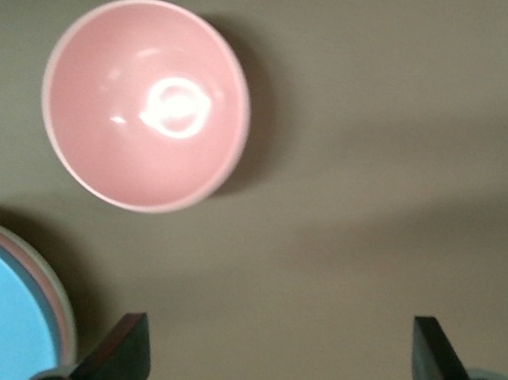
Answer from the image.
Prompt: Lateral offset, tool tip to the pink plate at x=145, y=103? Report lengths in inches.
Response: Roughly 4.4 inches to the left for the pink plate at x=145, y=103.

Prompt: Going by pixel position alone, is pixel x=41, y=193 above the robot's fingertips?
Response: Yes.

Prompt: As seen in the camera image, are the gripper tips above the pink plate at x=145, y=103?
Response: No.

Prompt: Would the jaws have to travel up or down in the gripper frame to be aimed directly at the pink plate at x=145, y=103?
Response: To aim directly at the pink plate at x=145, y=103, the end effector must shift, in its own frame, up.

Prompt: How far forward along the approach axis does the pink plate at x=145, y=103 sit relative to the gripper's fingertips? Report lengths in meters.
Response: 0.180 meters or so.

